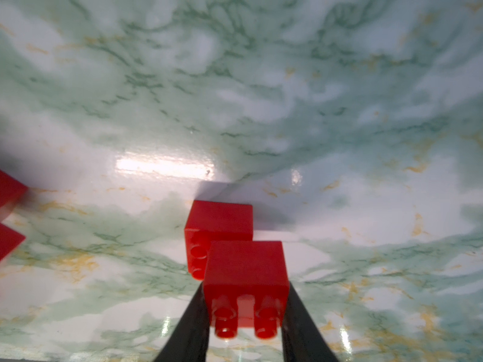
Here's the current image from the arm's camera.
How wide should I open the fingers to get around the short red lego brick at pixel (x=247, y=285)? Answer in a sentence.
That'd be about 3.0 cm.
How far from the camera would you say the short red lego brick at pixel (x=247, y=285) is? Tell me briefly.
7.0 cm from the camera.
